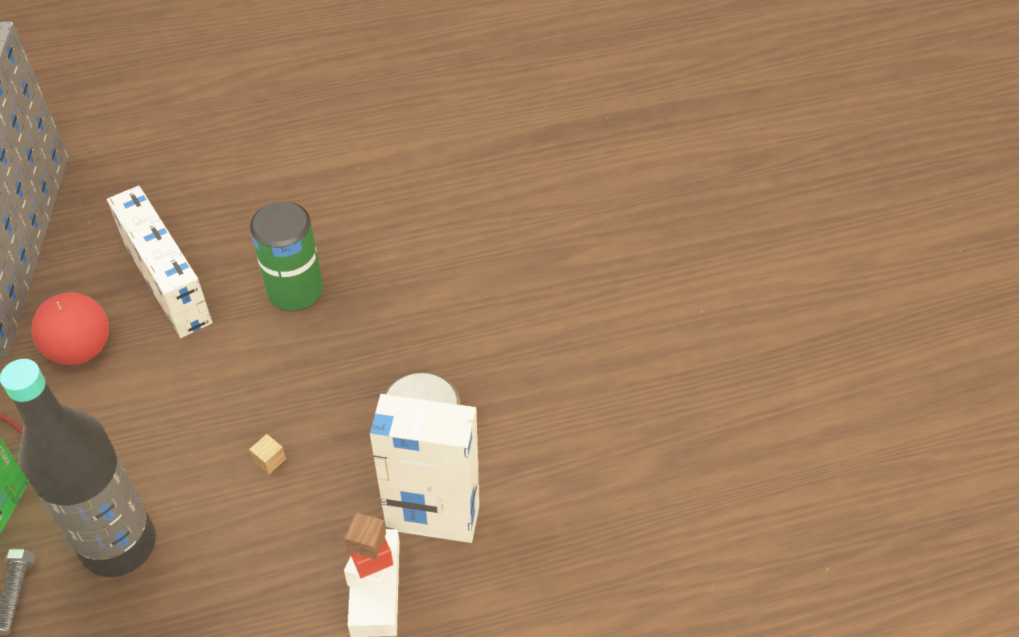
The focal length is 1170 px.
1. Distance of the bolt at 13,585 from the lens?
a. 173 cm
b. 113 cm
b
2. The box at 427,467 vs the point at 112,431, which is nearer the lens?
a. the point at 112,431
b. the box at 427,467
b
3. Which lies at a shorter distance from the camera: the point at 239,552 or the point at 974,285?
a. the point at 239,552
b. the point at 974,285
a
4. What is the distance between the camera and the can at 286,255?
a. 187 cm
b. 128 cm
b
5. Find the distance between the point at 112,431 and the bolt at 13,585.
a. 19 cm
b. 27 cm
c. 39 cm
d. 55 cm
a
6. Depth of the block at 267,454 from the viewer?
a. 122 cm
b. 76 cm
a
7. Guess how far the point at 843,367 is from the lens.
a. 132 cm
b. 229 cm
a
